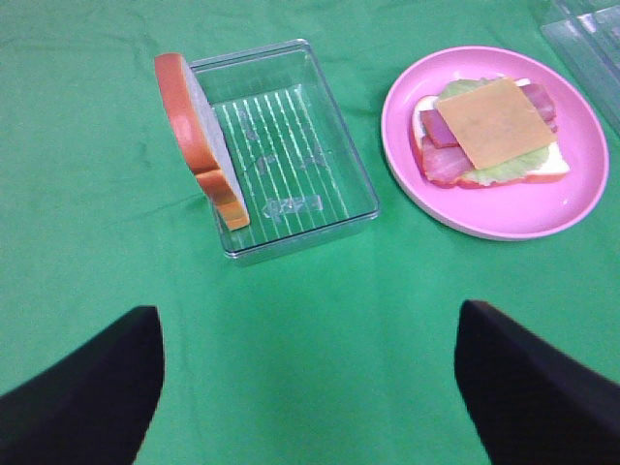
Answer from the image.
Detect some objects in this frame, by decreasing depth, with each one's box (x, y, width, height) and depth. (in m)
1. clear plastic tray: [542, 0, 78, 134]; 0.502 m
2. clear plastic container: [190, 40, 189, 224]; 0.448 m
3. pink plate: [382, 46, 226, 194]; 0.444 m
4. sandwich: [411, 78, 159, 110]; 0.438 m
5. sandwich: [155, 53, 95, 178]; 0.320 m

